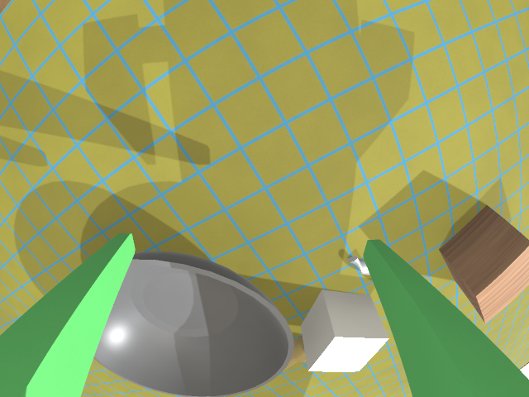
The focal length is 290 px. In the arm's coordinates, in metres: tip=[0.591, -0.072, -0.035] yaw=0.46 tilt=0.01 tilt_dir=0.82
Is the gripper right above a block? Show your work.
Block: at (341, 332)
Spot straight below the gripper: (249, 194)
Error right in the image ≈ 0.055 m
Error up in the image ≈ -0.069 m
Image right, in the arm's axes = (cos(yaw), sin(yaw)) = (cos(0.46), sin(0.46)) = (0.896, 0.444)
Image up, in the arm's axes = (-sin(yaw), cos(yaw)) = (-0.444, 0.896)
Move = error right × image right + error up × image up = 0.055 × (0.896, 0.444) + (-0.069) × (-0.444, 0.896) = (0.080, -0.037) m
Goal = tip + move = (0.591, -0.072) + (0.080, -0.037) = (0.671, -0.109) m
Distance to move = √(0.080² + (-0.037)²) = 0.088 m
Lined up (within 0.02 m)? 0.088 ≥ 0.02, so no
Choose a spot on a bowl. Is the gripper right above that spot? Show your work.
Bowl: at (193, 329)
Spot straight below the gripper: (249, 194)
Error right in the image ≈ -0.037 m
Error up in the image ≈ -0.107 m
Image right, in the arm's axes = (cos(yaw), sin(yaw)) = (cos(0.46), sin(0.46)) = (0.896, 0.444)
Image up, in the arm's axes = (-sin(yaw), cos(yaw)) = (-0.444, 0.896)
Move = error right × image right + error up × image up = -0.037 × (0.896, 0.444) + (-0.107) × (-0.444, 0.896) = (0.014, -0.112) m
Goal = tip + move = (0.591, -0.072) + (0.014, -0.112) = (0.605, -0.184) m
Distance to move = √(0.014² + (-0.112)²) = 0.113 m
Lined up (within 0.02 m)? 0.113 ≥ 0.02, so no
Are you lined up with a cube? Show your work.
Cube: at (489, 262)
Spot straight below the gripper: (249, 194)
Error right in the image ≈ 0.146 m
Error up in the image ≈ -0.023 m
Image right, in the arm's axes = (cos(yaw), sin(yaw)) = (cos(0.46), sin(0.46)) = (0.896, 0.444)
Image up, in the arm's axes = (-sin(yaw), cos(yaw)) = (-0.444, 0.896)
Move = error right × image right + error up × image up = 0.146 × (0.896, 0.444) + (-0.023) × (-0.444, 0.896) = (0.141, 0.044) m
Goal = tip + move = (0.591, -0.072) + (0.141, 0.044) = (0.732, -0.028) m
Distance to move = √(0.141² + 0.044²) = 0.148 m
Lined up (within 0.02 m)? 0.148 ≥ 0.02, so no
